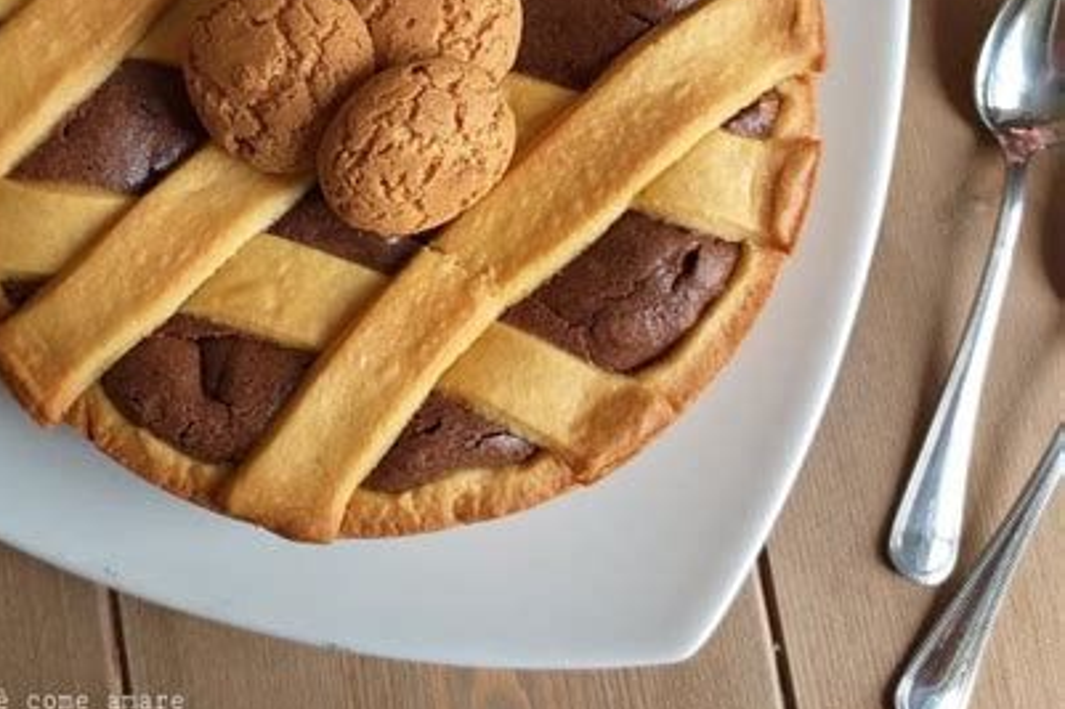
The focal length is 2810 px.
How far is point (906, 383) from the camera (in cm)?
70.5
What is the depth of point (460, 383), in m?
0.629
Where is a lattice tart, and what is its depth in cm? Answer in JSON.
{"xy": [256, 256], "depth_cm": 63.0}
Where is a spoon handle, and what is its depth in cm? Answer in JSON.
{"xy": [954, 415], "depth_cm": 69.8}
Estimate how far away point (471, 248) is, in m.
0.629
